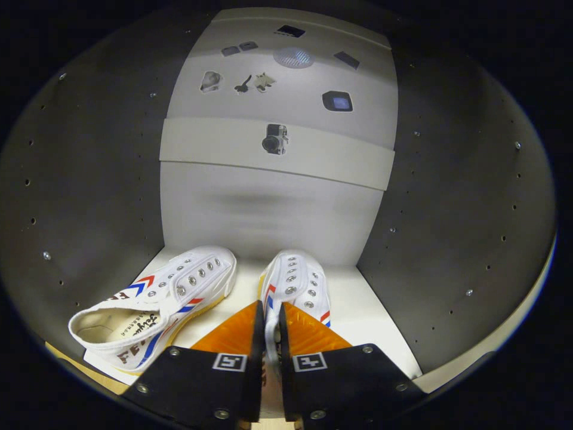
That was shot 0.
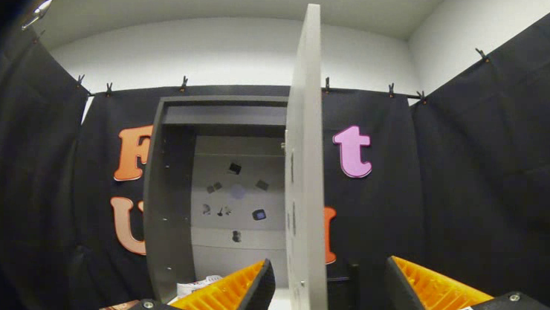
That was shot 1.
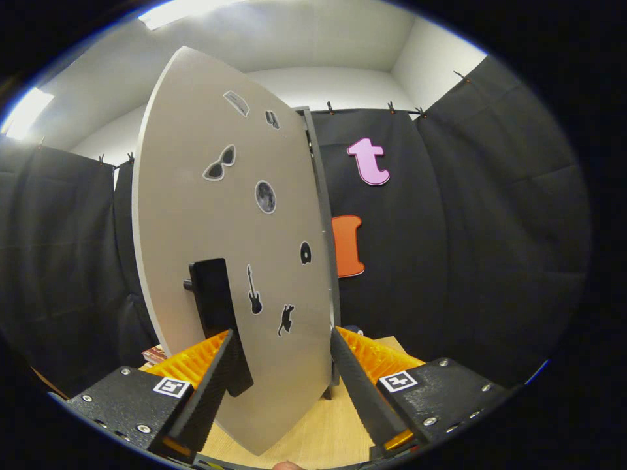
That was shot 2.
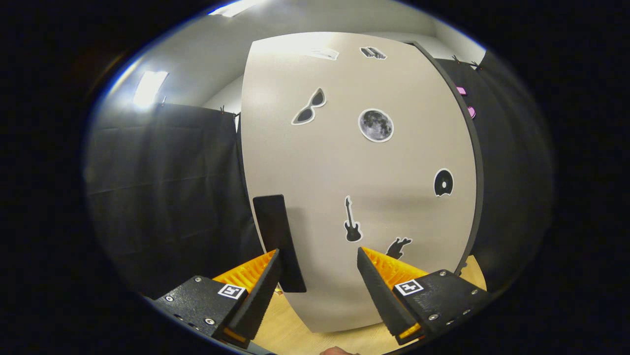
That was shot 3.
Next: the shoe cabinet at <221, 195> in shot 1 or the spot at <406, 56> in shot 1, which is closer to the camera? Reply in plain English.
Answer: The shoe cabinet at <221, 195> in shot 1 is in front.
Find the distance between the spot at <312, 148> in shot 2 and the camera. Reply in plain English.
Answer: 16.5 inches, roughly.
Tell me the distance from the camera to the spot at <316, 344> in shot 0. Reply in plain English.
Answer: Looks like 3.2 inches.
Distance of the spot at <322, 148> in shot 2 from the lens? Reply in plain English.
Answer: Roughly 35.6 inches.
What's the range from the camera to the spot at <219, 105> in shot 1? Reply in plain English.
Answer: It's 24.1 inches away.
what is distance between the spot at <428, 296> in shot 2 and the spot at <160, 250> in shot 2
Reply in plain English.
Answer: About 39.8 inches apart.
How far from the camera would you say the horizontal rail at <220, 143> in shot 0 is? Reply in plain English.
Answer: 9.1 inches from the camera.
